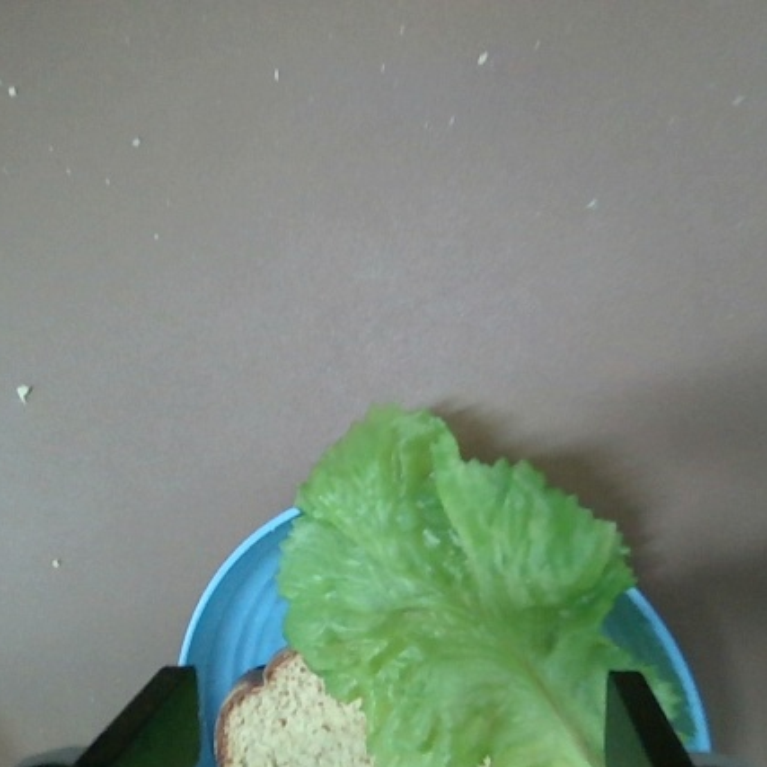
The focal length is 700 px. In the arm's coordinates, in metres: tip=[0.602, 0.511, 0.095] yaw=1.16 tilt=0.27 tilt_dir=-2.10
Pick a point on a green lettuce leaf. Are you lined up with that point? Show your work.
Green lettuce leaf: pixel (448, 584)
Going straight down, the gripper lands at: (464, 611)
Error right in the picture ~ -0.005 m
Error up in the picture ~ 0.009 m
Picture right, in the arm's axes = (cos(yaw), sin(yaw)) = (cos(1.16), sin(1.16)) = (0.399, 0.917)
Picture up, in the arm's axes = (-sin(yaw), cos(yaw)) = (-0.917, 0.399)
Move = error right * picture right + error up * picture up = -0.005 * (0.399, 0.917) + 0.009 * (-0.917, 0.399) = (-0.010, -0.001) m
New position = tip + move = (0.602, 0.511) + (-0.010, -0.001) = (0.592, 0.510) m
Length of the move = sqrt((-0.010)**2 + (-0.001)**2) = 0.010 m
Lined up (within 0.02 m)? 0.010 < 0.02, so yes
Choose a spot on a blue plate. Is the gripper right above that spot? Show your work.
Blue plate: pixel (232, 638)
Going straight down, the gripper lands at: (464, 611)
Error right in the picture ~ -0.097 m
Error up in the picture ~ -0.026 m
Picture right, in the arm's axes = (cos(yaw), sin(yaw)) = (cos(1.16), sin(1.16)) = (0.399, 0.917)
Picture up, in the arm's axes = (-sin(yaw), cos(yaw)) = (-0.917, 0.399)
Move = error right * picture right + error up * picture up = -0.097 * (0.399, 0.917) + (-0.026) * (-0.917, 0.399) = (-0.015, -0.099) m
New position = tip + move = (0.602, 0.511) + (-0.015, -0.099) = (0.587, 0.412) m
Length of the move = sqrt((-0.015)**2 + (-0.099)**2) = 0.100 m
Lined up (within 0.02 m)? 0.100 >= 0.02, so no
